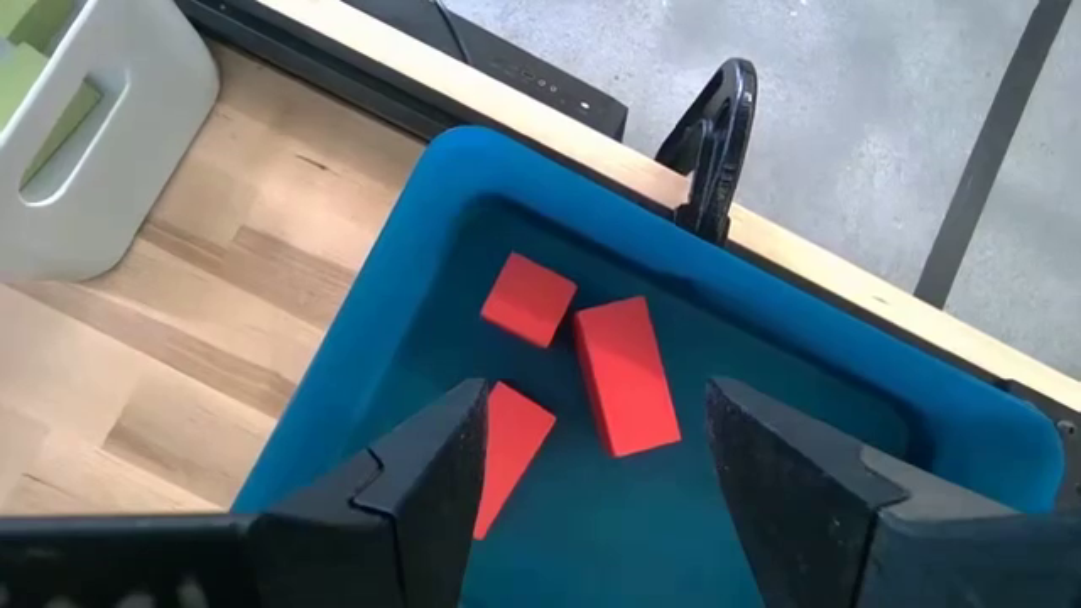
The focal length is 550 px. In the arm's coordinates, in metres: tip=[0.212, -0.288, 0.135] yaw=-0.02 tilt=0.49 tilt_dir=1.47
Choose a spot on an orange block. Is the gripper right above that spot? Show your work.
Orange block: pixel (519, 421)
Where the gripper would land: (562, 384)
Gap right in the picture ≈ -0.020 m
Gap up in the picture ≈ -0.015 m
Picture right, in the arm's axes = (cos(yaw), sin(yaw)) = (cos(-0.02), sin(-0.02)) = (1.000, -0.020)
Picture up, in the arm's axes = (-sin(yaw), cos(yaw)) = (0.020, 1.000)
Move = gap right × picture right + gap up × picture up = -0.020 × (1.000, -0.020) + (-0.015) × (0.020, 1.000) = (-0.020, -0.015) m
Goal = tip + move = (0.212, -0.288) + (-0.020, -0.015) = (0.192, -0.303) m
Length of the move = √((-0.020)² + (-0.015)²) = 0.025 m
Lined up (within 0.02 m)? 0.025 ≥ 0.02, so no
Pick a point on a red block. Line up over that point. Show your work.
Red block: pixel (613, 328)
Where the gripper would land: (562, 384)
Gap right in the picture ≈ 0.019 m
Gap up in the picture ≈ 0.023 m
Picture right, in the arm's axes = (cos(yaw), sin(yaw)) = (cos(-0.02), sin(-0.02)) = (1.000, -0.020)
Picture up, in the arm's axes = (-sin(yaw), cos(yaw)) = (0.020, 1.000)
Move = gap right × picture right + gap up × picture up = 0.019 × (1.000, -0.020) + 0.023 × (0.020, 1.000) = (0.019, 0.023) m
Goal = tip + move = (0.212, -0.288) + (0.019, 0.023) = (0.231, -0.265) m
Length of the move = √(0.019² + 0.023²) = 0.030 m
Lined up to begin with (within 0.02 m)? 0.030 ≥ 0.02, so no
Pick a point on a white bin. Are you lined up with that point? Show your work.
White bin: pixel (129, 48)
Where the gripper would land: (562, 384)
Gap right in the picture ≈ -0.162 m
Gap up in the picture ≈ 0.121 m
Picture right, in the arm's axes = (cos(yaw), sin(yaw)) = (cos(-0.02), sin(-0.02)) = (1.000, -0.020)
Picture up, in the arm's axes = (-sin(yaw), cos(yaw)) = (0.020, 1.000)
Move = gap right × picture right + gap up × picture up = -0.162 × (1.000, -0.020) + 0.121 × (0.020, 1.000) = (-0.160, 0.124) m
Goal = tip + move = (0.212, -0.288) + (-0.160, 0.124) = (0.052, -0.164) m
Length of the move = √((-0.160)² + 0.124²) = 0.202 m
Lined up (within 0.02 m)? 0.202 ≥ 0.02, so no
